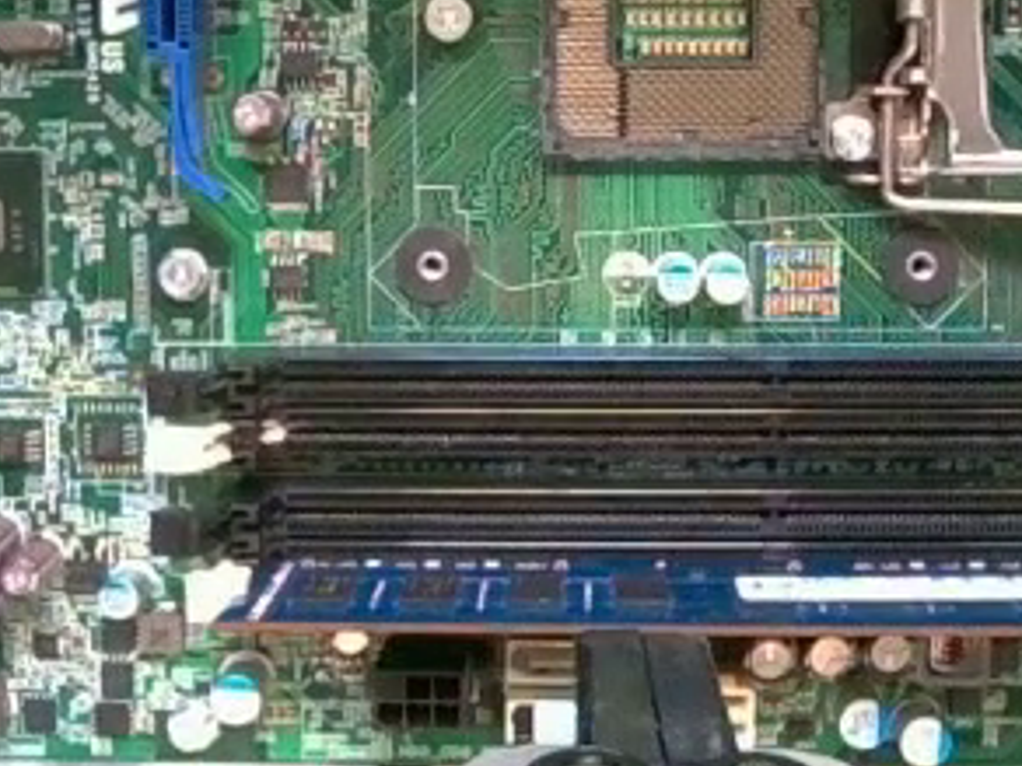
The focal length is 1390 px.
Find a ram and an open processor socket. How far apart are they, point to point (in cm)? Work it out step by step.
Ram: at (890, 592), depth ~ 19.4 cm
Open processor socket: at (687, 22), depth ~ 21.0 cm
Gap in the image plane ~ 8.7 cm
Depth gap = 21.0 - 19.4 = 1.6 cm
Total distance = sqrt(gap in the image plane**2 + depth gap**2) = sqrt(8.7**2 + 1.6**2) = 8.8 cm
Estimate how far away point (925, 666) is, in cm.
20.9
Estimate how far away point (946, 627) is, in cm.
18.5
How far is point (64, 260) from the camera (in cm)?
21.5
